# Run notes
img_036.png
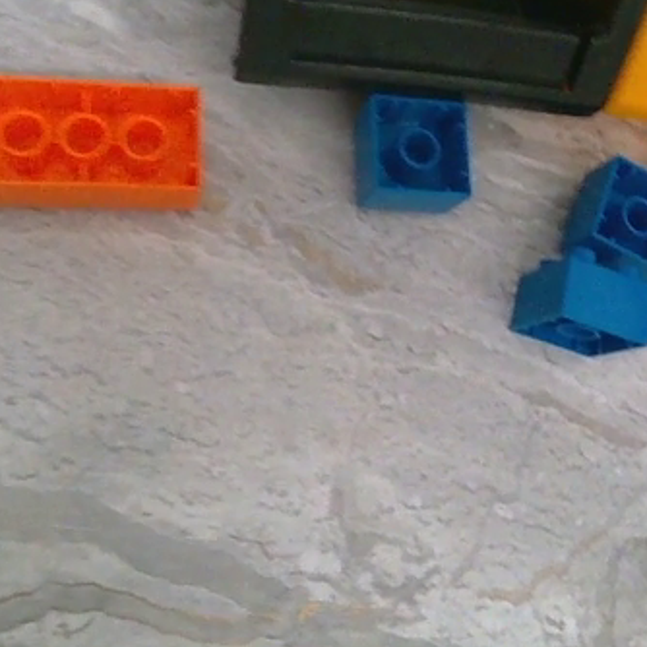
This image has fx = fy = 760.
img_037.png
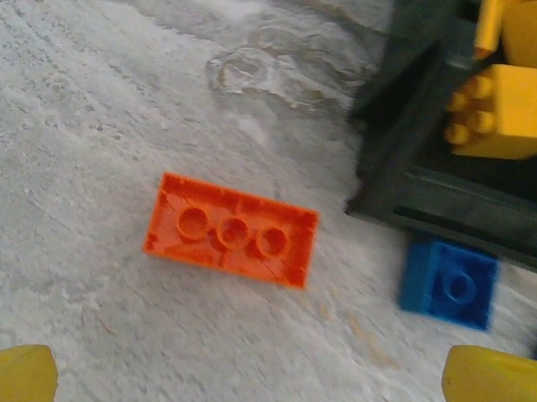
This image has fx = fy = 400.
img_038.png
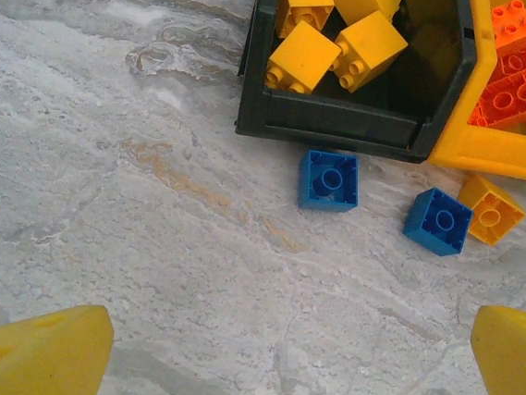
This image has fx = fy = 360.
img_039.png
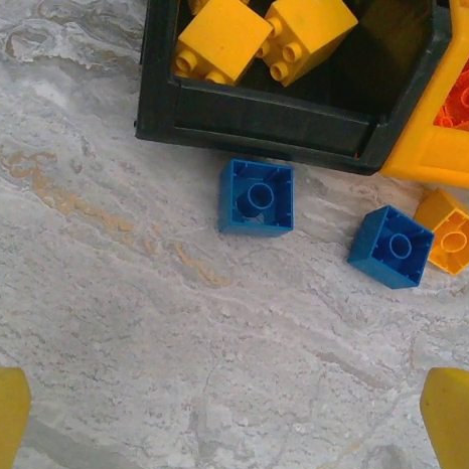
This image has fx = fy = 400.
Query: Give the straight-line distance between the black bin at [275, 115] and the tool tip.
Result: 121 millimetres
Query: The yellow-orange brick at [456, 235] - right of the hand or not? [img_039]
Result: Yes
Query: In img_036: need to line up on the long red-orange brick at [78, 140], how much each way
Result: Left by 73 millimetres, up by 1 millimetre
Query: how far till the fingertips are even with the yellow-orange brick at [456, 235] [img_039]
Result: 130 millimetres
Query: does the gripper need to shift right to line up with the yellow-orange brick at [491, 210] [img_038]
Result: Yes
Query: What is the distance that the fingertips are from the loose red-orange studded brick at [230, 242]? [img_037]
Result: 69 millimetres
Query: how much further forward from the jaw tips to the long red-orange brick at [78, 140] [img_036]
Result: 132 millimetres
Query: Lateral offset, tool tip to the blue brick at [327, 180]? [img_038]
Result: Right by 22 millimetres
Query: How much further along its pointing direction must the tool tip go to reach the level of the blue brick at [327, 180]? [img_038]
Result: 136 millimetres
